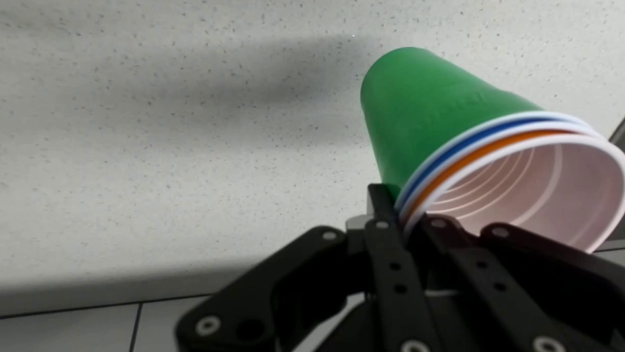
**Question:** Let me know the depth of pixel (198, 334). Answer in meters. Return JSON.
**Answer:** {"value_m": 0.083}

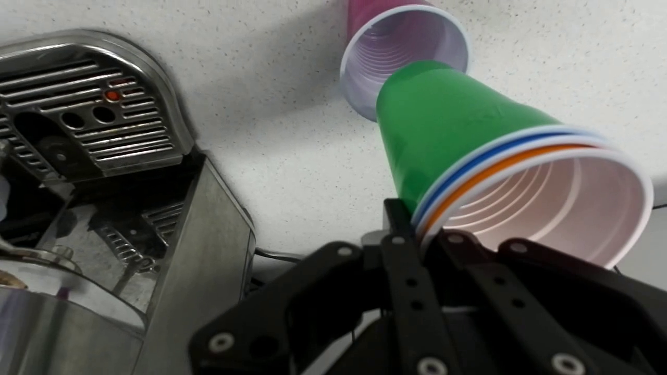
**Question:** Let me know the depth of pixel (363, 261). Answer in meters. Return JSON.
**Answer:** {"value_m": 0.124}

